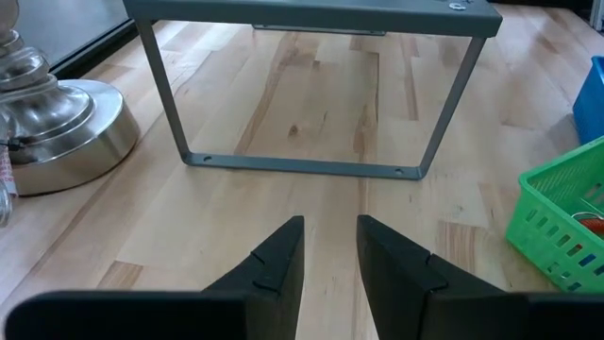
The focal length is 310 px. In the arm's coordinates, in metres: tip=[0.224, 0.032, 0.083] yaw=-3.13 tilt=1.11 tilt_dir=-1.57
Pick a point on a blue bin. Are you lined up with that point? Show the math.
Blue bin: pixel (588, 109)
Where the gripper would land if lowered vertically: (319, 323)
Gap right in the image ≈ 0.273 m
Gap up in the image ≈ 0.193 m
Image right, in the arm's axes = (cos(yaw), sin(yaw)) = (cos(-3.13), sin(-3.13)) = (-1.000, -0.012)
Image up, in the arm's axes = (-sin(yaw), cos(yaw)) = (0.012, -1.000)
Move = gap right × image right + gap up × image up = 0.273 × (-1.000, -0.012) + 0.193 × (0.012, -1.000) = (-0.271, -0.196) m
New position = tip + move = (0.224, 0.032) + (-0.271, -0.196) = (-0.047, -0.164) m
Distance to move = √((-0.271)² + (-0.196)²) = 0.334 m
Lined up (within 0.02 m)? 0.334 ≥ 0.02, so no
